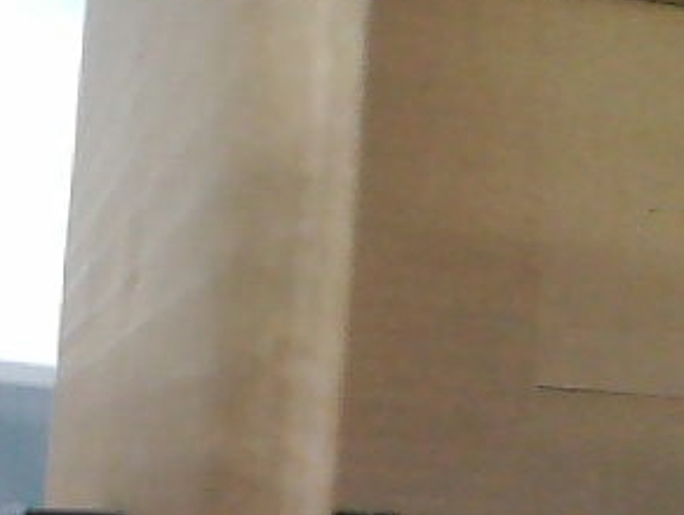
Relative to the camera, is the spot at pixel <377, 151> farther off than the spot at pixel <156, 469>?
Yes
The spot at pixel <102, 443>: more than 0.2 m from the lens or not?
No
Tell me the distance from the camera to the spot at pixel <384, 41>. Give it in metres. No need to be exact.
Approx. 0.35 m
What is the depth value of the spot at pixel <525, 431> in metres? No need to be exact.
Approx. 0.35 m
